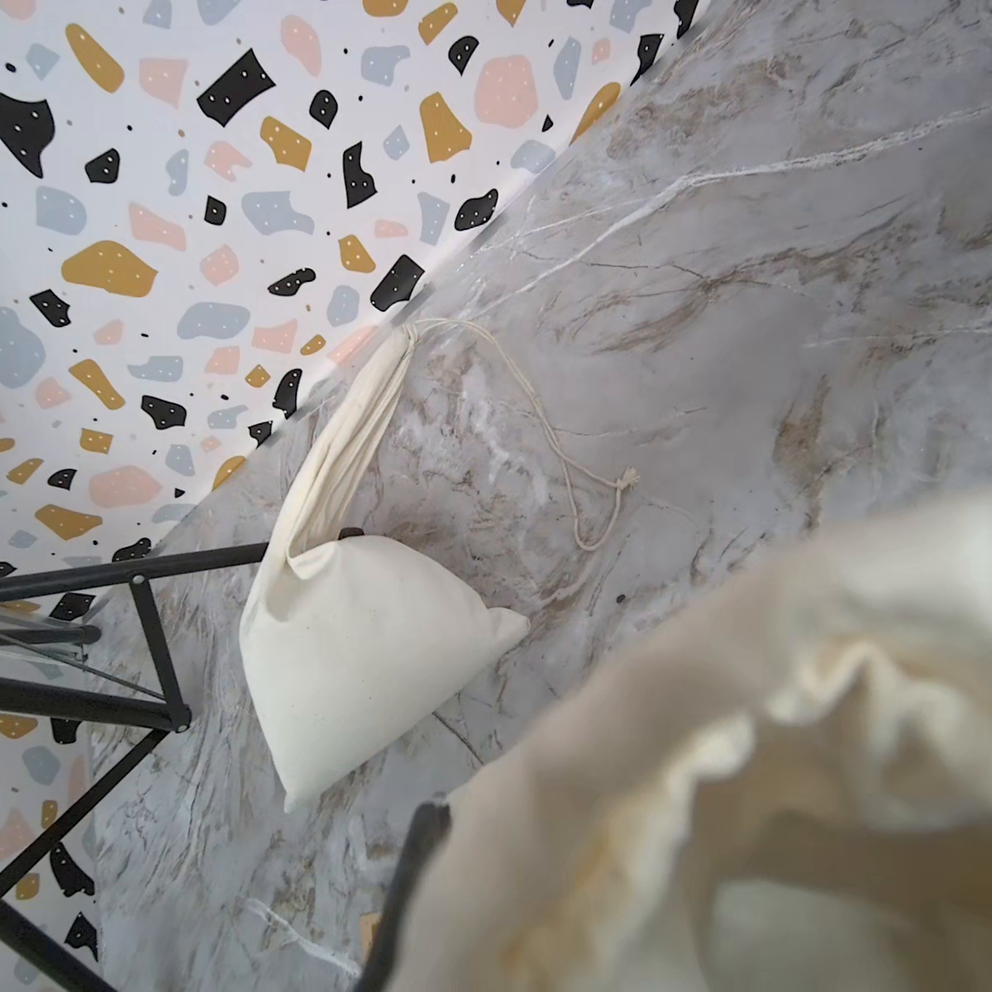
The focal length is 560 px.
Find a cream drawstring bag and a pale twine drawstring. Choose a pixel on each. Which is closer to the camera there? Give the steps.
Cream drawstring bag: at (367, 631), depth ≈ 29.5 cm
Pale twine drawstring: at (627, 480), depth ≈ 35.2 cm
Compare the depths: 29.5 < 35.2
Closer: cream drawstring bag
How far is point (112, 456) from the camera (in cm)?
51.3
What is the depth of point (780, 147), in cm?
38.4
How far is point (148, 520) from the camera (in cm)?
57.3
